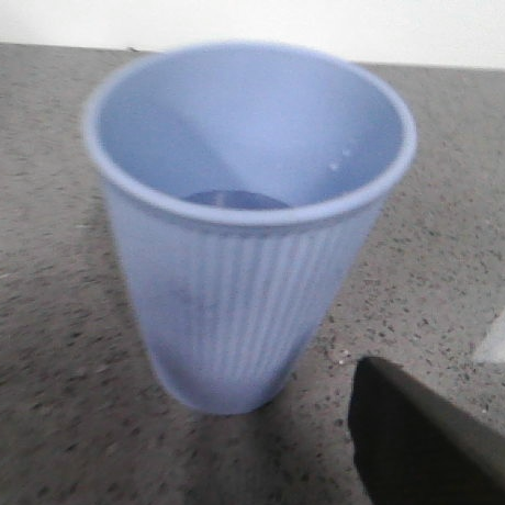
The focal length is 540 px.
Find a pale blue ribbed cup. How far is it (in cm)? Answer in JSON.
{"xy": [249, 159], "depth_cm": 18.6}
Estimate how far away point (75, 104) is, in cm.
34.4
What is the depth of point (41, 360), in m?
0.210
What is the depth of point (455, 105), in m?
0.340
